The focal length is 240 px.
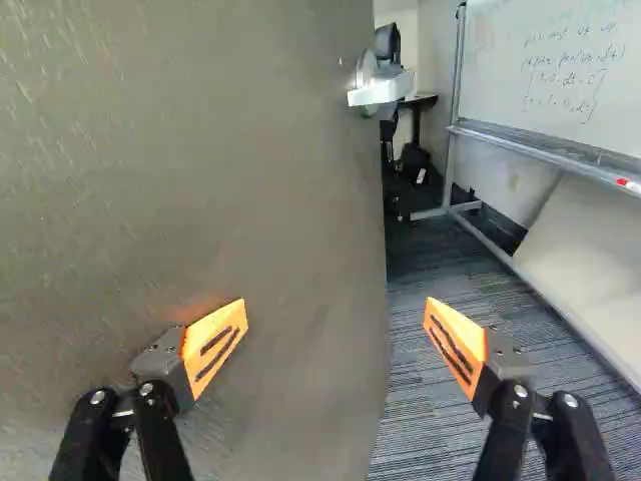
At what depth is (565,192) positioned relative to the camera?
1018mm

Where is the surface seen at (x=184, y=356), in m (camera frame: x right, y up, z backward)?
(-0.072, -0.053, -0.119)

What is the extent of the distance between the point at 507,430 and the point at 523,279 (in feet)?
4.512

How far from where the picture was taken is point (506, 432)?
8.6 centimetres

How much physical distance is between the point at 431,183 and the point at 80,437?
105.55 inches

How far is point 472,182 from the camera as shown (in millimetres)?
1903

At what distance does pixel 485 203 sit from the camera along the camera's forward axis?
178.0cm

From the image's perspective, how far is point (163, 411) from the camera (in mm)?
95

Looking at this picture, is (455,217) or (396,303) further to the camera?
(455,217)

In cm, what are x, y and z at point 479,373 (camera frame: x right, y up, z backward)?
(7.4, -6.1, -11.7)

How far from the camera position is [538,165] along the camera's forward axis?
4.133ft

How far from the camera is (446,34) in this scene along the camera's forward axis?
72.72 inches

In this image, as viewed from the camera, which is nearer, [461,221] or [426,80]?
[461,221]

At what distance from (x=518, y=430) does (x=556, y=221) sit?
4.555 feet

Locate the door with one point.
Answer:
(220,179)

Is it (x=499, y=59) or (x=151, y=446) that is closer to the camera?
(x=151, y=446)

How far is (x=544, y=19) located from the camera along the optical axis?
78.1 cm

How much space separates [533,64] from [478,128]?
1.290 feet
